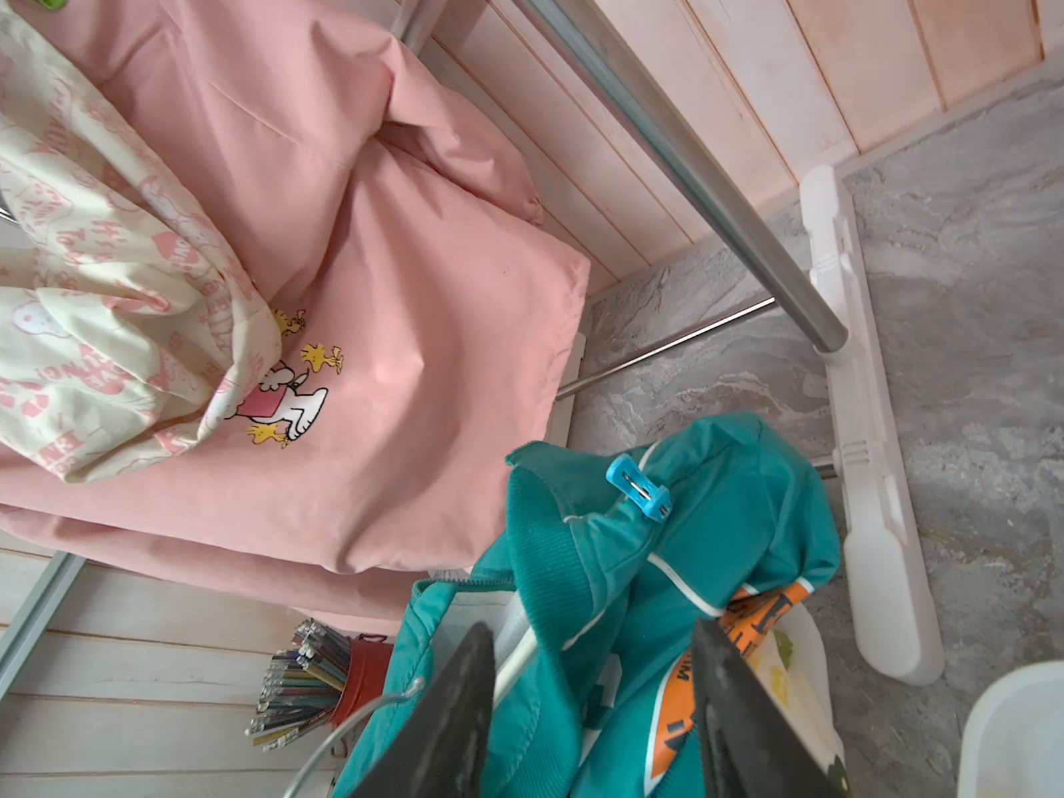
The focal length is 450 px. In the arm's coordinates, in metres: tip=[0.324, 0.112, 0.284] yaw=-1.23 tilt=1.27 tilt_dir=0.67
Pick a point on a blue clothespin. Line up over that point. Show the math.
Blue clothespin: at (638, 487)
Where the gripper would land: (955, 725)
Gap right in the image: about -0.034 m
Gap up in the image: about 0.067 m
Image right, in the arm's axes = (cos(yaw), sin(yaw)) = (cos(-1.23), sin(-1.23)) = (0.334, -0.942)
Image up, in the arm's axes = (-sin(yaw), cos(yaw)) = (0.942, 0.334)
Move = gap right * image right + gap up * image up = -0.034 * (0.334, -0.942) + 0.067 * (0.942, 0.334) = (0.052, 0.054) m
Target = tip + move = (0.324, 0.112) + (0.052, 0.054) = (0.376, 0.166) m
Length of the move = sqrt(0.052^2 + 0.054^2) = 0.075 m
Lined up before the move (within 0.02 m)? 0.075 >= 0.02, so no
